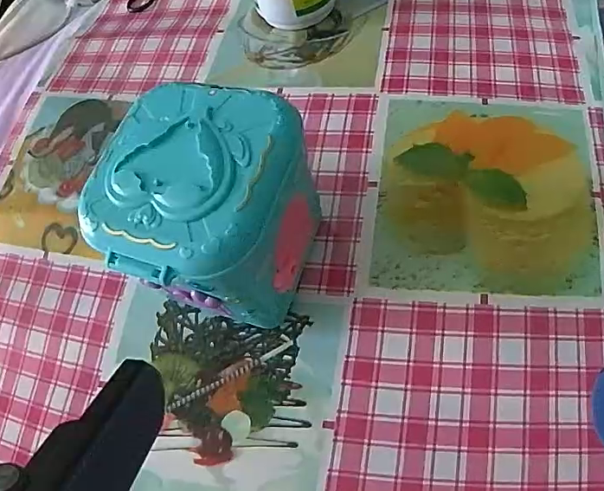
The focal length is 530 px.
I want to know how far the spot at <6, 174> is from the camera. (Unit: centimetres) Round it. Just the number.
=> 32
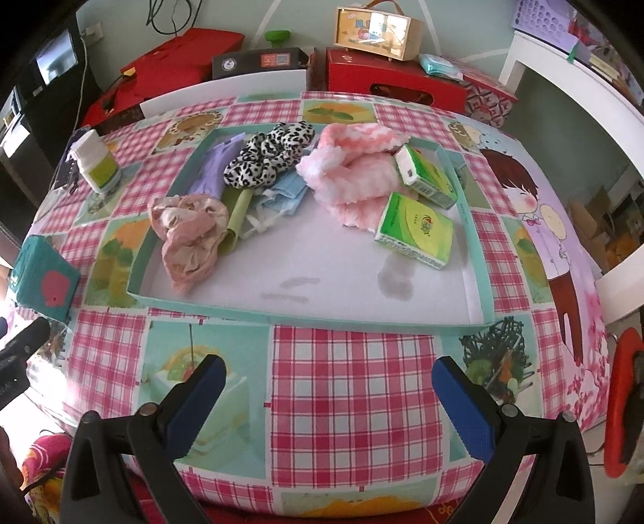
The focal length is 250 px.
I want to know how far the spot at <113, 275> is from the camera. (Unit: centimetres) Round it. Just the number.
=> 19
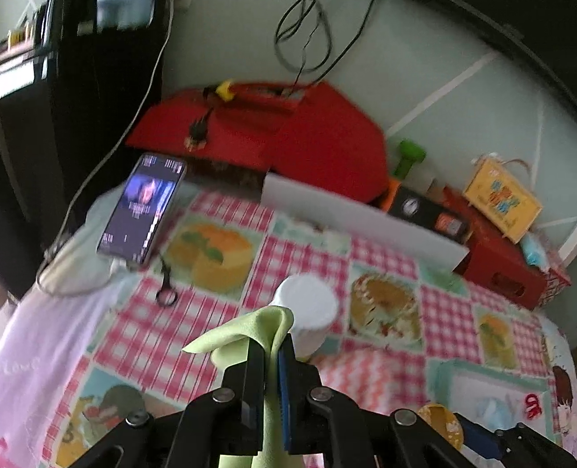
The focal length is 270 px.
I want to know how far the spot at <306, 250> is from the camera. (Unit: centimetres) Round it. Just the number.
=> 38
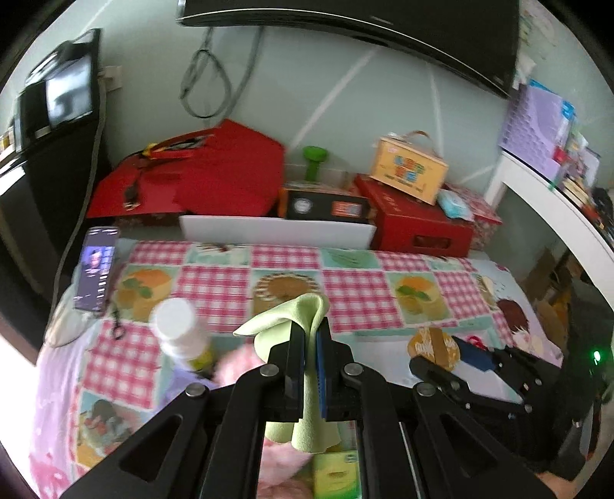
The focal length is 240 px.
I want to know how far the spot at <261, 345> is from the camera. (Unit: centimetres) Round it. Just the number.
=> 12
